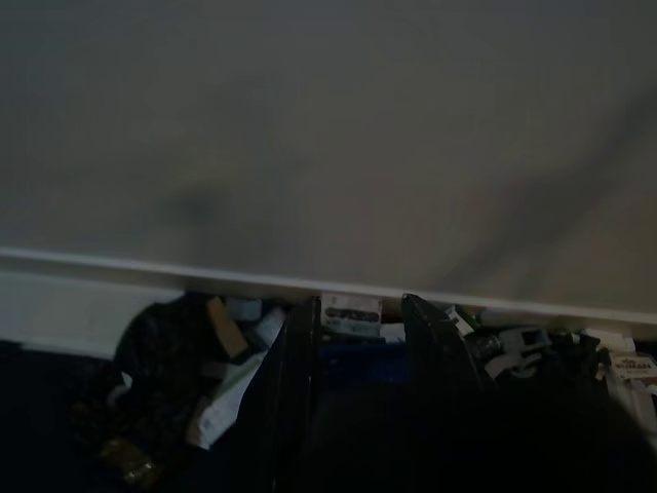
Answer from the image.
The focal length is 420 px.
**What's the camera depth reading for pixel (x=598, y=158)? Tell me briefly.**
About 17.3 inches.

**is pixel (x=461, y=70) behind pixel (x=274, y=294) depth-wise**
No.

**From this vantage point, how far off is pixel (x=426, y=356)? Tell me briefly.**
It's roughly 3.9 inches from the lens.

**Guess how far pixel (x=77, y=420) is from the lens. Tell me briefly.**
About 27.4 inches.

**Which has more distance from the camera: pixel (x=396, y=82) or pixel (x=450, y=160)? Tell me briefly.**
Pixel (x=450, y=160) is deeper.

**need distance pixel (x=426, y=356) to pixel (x=450, y=160)
Tell me briefly.**
It comes to 15.8 inches.

